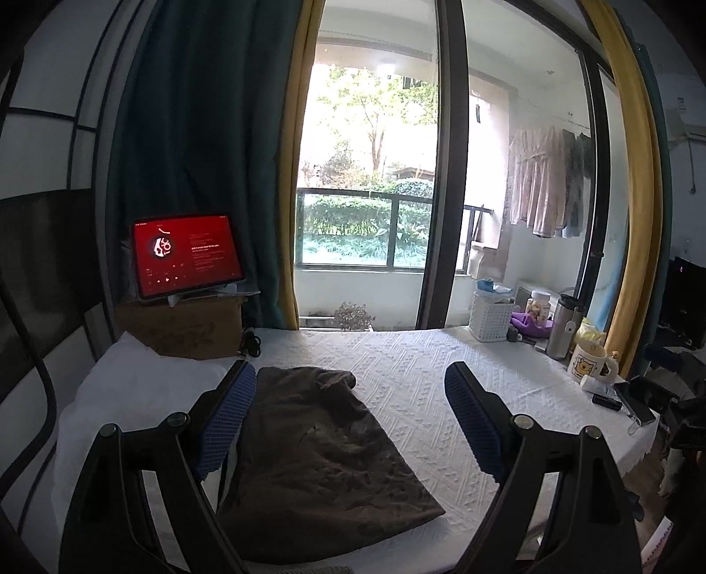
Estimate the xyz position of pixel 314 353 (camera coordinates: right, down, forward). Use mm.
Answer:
(-79, 132, 582)

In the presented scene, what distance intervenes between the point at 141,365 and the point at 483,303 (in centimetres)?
75.0

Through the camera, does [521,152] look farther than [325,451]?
Yes

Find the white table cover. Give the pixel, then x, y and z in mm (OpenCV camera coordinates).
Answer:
[406, 367], at (119, 158, 554)

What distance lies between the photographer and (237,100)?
0.390 m

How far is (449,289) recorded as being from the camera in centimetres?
74.8

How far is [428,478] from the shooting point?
29.0 cm

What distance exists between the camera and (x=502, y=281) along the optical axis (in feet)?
7.463

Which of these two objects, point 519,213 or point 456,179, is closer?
point 456,179

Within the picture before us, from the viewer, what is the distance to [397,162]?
2.474 feet

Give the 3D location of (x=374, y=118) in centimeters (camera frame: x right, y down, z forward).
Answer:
(7.0, -50.3, 66.7)

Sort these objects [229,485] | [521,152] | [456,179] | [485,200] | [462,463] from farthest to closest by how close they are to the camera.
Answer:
[485,200], [521,152], [456,179], [462,463], [229,485]

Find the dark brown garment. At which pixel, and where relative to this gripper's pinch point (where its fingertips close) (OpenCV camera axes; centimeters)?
[318, 451], offset (-4.2, 17.1, 17.8)

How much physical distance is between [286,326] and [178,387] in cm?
34.4

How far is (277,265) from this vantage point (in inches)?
21.91

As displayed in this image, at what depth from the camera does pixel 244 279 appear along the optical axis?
54.5 centimetres

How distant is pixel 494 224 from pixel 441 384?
2.180 metres

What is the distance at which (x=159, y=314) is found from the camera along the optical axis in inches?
16.06

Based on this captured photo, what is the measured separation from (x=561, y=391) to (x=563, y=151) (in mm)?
1506
